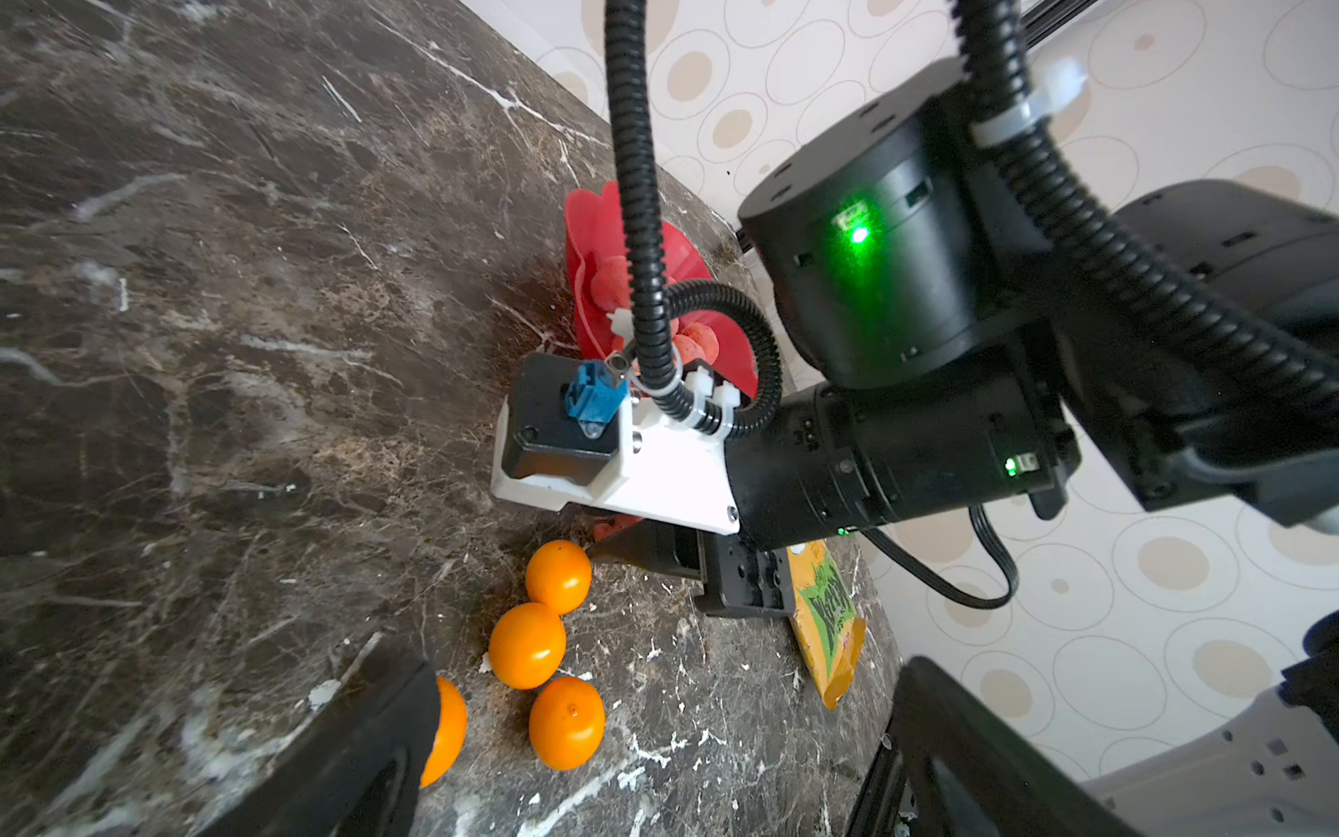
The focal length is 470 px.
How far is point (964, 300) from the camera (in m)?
0.125
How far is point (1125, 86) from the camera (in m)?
0.608
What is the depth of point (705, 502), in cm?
17.4
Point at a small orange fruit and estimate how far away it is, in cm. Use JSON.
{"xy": [560, 565], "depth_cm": 22.7}
